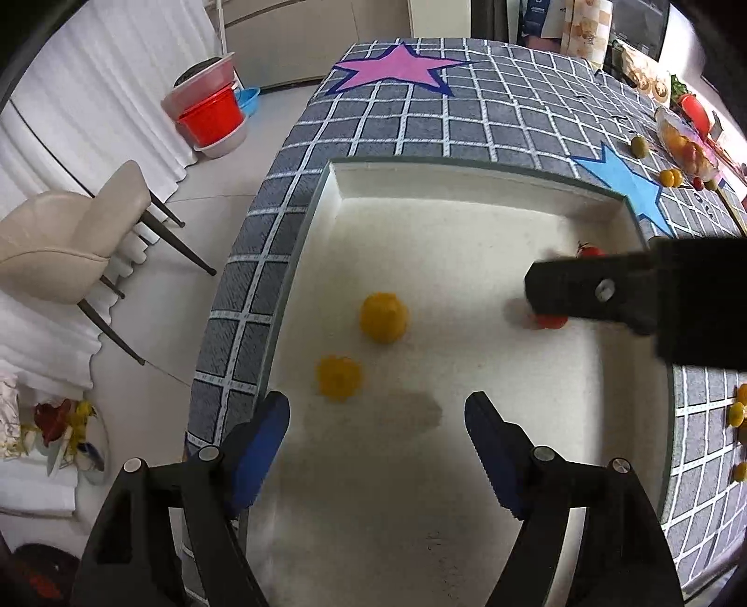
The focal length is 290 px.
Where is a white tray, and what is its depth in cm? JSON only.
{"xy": [377, 506], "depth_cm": 11.8}
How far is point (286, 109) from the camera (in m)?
1.24
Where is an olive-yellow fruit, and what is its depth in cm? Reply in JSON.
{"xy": [385, 314], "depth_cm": 13.4}
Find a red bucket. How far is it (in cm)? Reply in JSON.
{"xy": [216, 116], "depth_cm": 96.6}
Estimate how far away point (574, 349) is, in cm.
13.2
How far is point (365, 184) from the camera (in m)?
0.18
